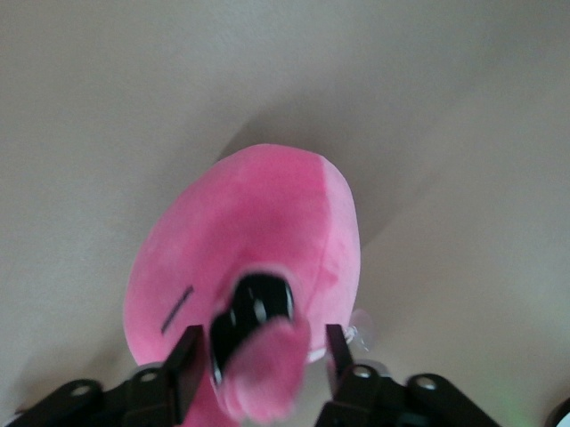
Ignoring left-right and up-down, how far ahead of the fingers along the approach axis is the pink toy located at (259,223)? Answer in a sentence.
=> Along the tool axis, the pink toy located at (259,223) sits beyond the tool tip by 2 centimetres.
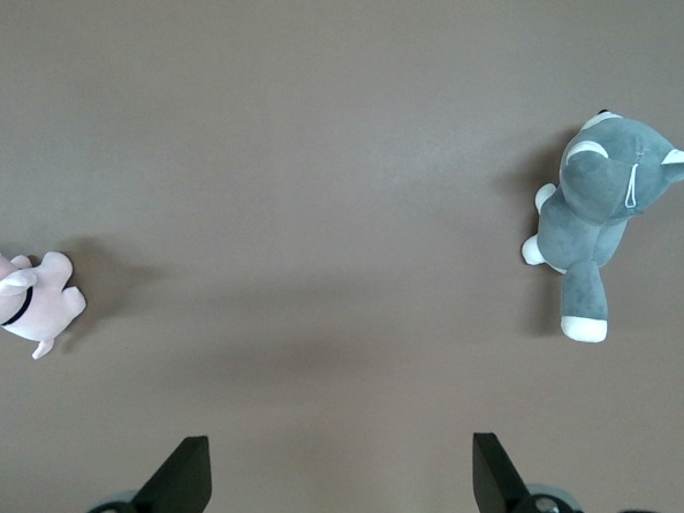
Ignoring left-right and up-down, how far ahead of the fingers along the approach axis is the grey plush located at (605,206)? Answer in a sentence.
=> Along the tool axis, the grey plush located at (605,206) sits beyond the tool tip by 34 centimetres.
